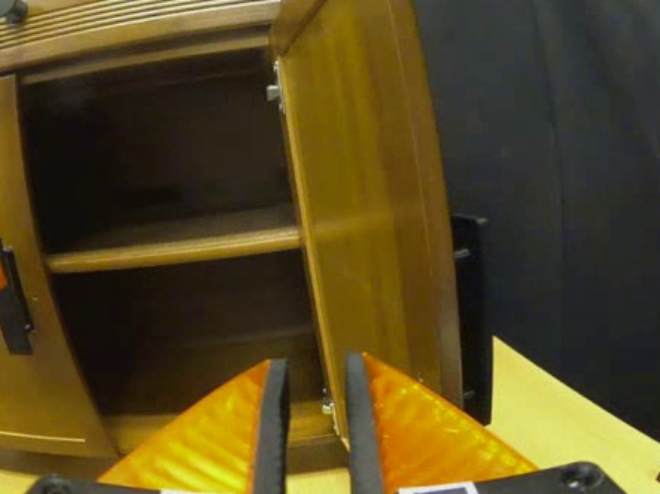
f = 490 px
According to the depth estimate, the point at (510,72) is 98 centimetres from the camera.
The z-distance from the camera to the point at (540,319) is 113 centimetres.
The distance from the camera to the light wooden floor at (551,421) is 62 centimetres.
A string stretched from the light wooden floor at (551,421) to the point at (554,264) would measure 58 centimetres.
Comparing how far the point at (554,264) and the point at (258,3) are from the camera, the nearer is the point at (258,3).
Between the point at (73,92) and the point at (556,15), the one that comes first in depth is the point at (73,92).
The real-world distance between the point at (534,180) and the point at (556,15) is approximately 45 centimetres.
